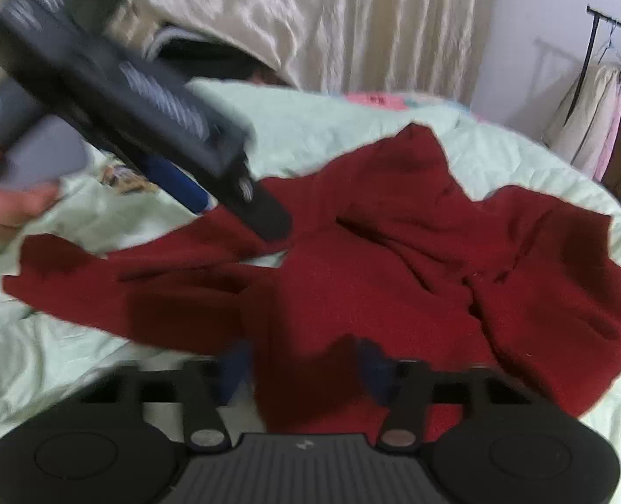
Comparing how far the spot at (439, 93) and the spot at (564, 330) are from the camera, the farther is the spot at (439, 93).
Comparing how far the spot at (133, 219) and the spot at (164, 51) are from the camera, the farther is the spot at (164, 51).
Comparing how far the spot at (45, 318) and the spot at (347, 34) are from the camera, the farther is the spot at (347, 34).
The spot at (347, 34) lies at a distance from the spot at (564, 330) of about 42.7 inches.
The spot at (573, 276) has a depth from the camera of 9.0 inches.
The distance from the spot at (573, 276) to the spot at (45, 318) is 18.6 inches.
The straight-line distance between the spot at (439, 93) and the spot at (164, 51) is 45.9 inches.
